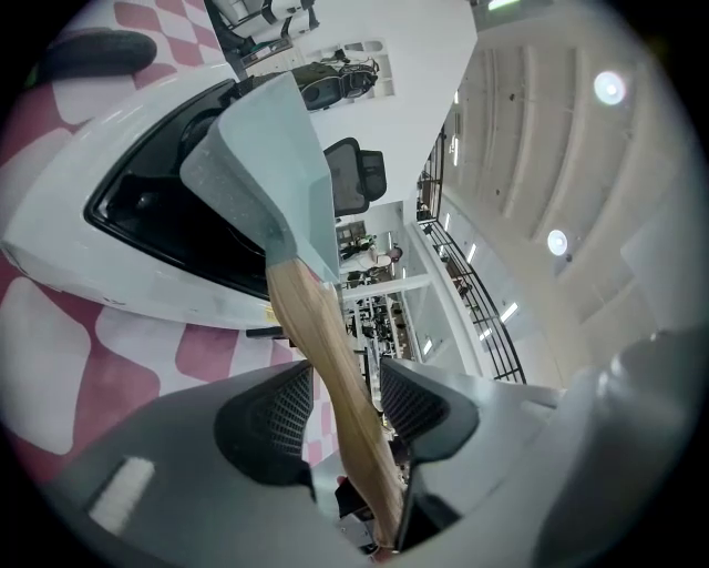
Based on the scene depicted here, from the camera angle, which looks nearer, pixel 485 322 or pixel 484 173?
pixel 485 322

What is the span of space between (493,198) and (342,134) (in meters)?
5.710

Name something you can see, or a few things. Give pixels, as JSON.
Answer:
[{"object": "handle", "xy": [321, 345]}, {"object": "pan", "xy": [267, 144]}]

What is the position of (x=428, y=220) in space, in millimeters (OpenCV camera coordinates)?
(2684, -2160, 5340)

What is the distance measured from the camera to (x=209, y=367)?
0.446 feet

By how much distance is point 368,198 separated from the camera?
1104 mm

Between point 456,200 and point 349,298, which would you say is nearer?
point 349,298

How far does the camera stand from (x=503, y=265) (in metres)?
4.245

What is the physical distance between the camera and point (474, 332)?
2.849 meters

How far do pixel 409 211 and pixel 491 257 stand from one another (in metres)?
3.353

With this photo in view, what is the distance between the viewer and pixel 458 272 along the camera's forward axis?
13.660ft

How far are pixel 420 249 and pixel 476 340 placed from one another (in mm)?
2867

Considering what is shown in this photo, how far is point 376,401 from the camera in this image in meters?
1.451

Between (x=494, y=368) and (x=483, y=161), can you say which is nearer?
(x=494, y=368)

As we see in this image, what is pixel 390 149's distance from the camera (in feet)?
8.158

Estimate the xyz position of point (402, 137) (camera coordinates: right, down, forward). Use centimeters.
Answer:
(89.6, -252.6, 230.3)

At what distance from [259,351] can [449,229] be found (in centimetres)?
886.8

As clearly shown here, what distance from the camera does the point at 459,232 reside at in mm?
6488
